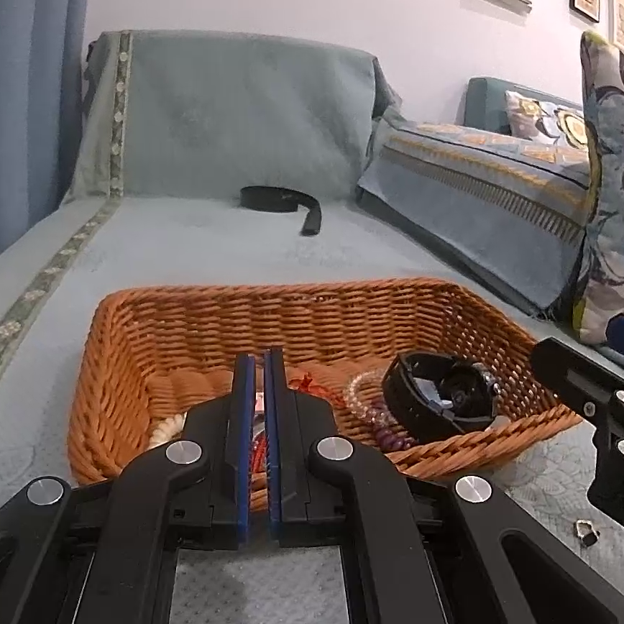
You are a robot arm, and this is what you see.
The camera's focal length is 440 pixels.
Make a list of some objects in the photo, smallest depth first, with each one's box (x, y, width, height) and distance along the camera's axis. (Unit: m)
beaded bracelet: [344, 370, 73, 83]; 0.229 m
brown wicker basket: [68, 278, 511, 205]; 0.307 m
black strap: [240, 185, 81, 51]; 1.010 m
floral cushion: [505, 91, 82, 59]; 1.109 m

